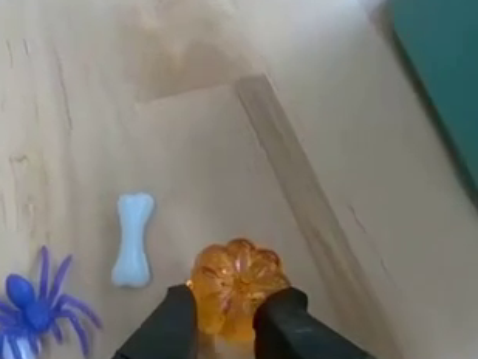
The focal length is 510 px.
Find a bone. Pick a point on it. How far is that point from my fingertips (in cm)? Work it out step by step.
Where the fingertips would meet: pixel (234, 317), depth ≈ 10.9 cm
Bone: pixel (130, 273), depth ≈ 12.7 cm
Ahead = object depth - fingertip depth = 12.7 - 10.9 = 1.8 cm
Right of the fingertips ≈ -2.4 cm
Down from the fingertips ≈ -0.8 cm
Distance = √(ahead² + right² + down²) = √(1.8² + (-2.4)² + (-0.8)²) = 3.1 cm
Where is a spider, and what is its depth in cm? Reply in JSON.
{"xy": [27, 319], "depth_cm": 12.0}
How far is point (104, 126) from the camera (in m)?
0.146
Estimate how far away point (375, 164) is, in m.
0.147
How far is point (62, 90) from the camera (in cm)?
15.0
